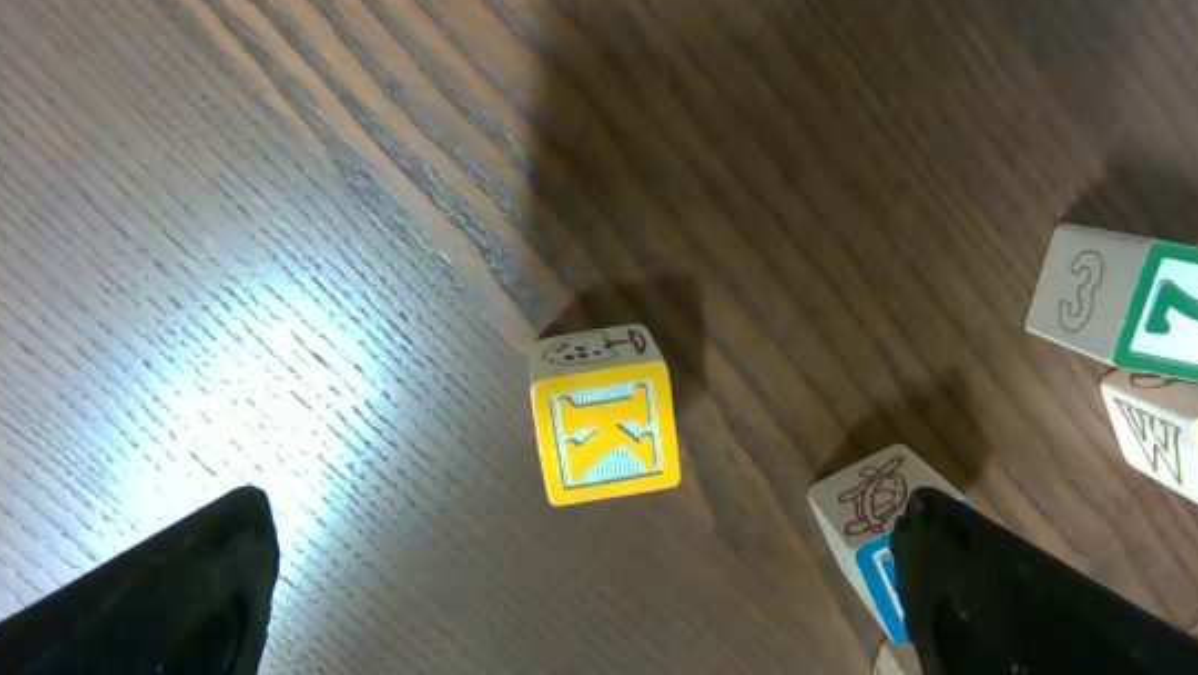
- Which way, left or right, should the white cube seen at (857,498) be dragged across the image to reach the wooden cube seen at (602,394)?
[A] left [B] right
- A
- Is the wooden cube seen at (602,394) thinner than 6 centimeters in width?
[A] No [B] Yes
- B
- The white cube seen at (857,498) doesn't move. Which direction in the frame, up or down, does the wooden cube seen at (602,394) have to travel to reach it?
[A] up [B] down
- B
